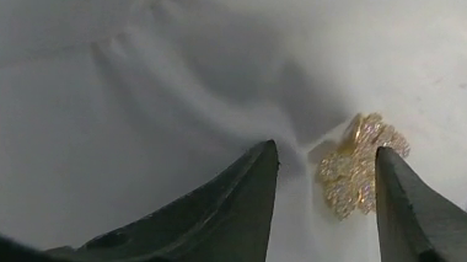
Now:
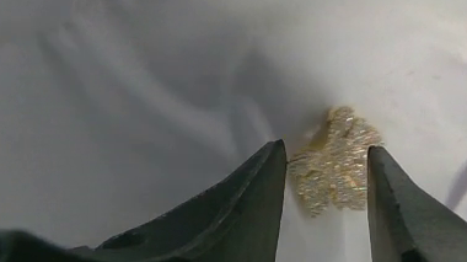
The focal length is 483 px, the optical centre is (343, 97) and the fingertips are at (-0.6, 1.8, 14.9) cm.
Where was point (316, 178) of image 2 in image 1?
[344, 183]
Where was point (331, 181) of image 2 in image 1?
[358, 186]
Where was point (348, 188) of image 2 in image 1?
[373, 193]
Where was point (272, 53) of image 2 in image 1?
[306, 61]
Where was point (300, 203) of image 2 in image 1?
[327, 207]
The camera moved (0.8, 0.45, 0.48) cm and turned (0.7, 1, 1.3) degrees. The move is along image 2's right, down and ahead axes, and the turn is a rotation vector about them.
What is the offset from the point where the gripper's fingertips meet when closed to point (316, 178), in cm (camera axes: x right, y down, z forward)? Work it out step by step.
In image 1: (344, 183)
Lens distortion: small
Without the rotation = (344, 183) rotated by (-0.7, -1, -1.3) degrees = (338, 189)
Disparity in x = 338 - 316 = 22 px
Pixels from centre = 338 - 343 = -5 px
Depth = (focal length * move right - pixels from centre * move ahead) / disparity = (483 * 0.8 - (-5) * 0.48) / 22 = (386.4 - (-2.4)) / 22 = 388.8 / 22 = 17.7 cm
Right of the camera = (x - centre x) * depth / focal length = (316 - 343) * 17.7 / 483 = -1.0 cm
Down from the camera = (y - centre y) * depth / focal length = (178 - 97) * 17.7 / 483 = 3.0 cm
From the fingertips = (right, down, depth) - fingertips = (-1.0, 3.0, 17.7) - (-0.6, 1.8, 14.9) = (-0.4, 1.2, 2.8) cm
Between the fingers? no
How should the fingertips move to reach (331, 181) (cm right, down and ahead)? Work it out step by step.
In image 1: (358, 186)
Lens distortion: small
Without the rotation = (358, 186) rotated by (-0.7, -1, -1.3) degrees = (352, 192)
Disparity in x = 352 - 331 = 21 px
Pixels from centre = 352 - 343 = 9 px
Depth = (focal length * move right - pixels from centre * move ahead) / disparity = (483 * 0.8 - 9 * 0.48) / 21 = (386.4 - 4.32) / 21 = 382.08 / 21 = 18.2 cm
Right of the camera = (x - centre x) * depth / focal length = (331 - 343) * 18.2 / 483 = -0.5 cm
Down from the camera = (y - centre y) * depth / focal length = (181 - 97) * 18.2 / 483 = 3.2 cm
From the fingertips = (right, down, depth) - fingertips = (-0.5, 3.2, 18.2) - (-0.6, 1.8, 14.9) = (0.1, 1.4, 3.3) cm
Between the fingers? no
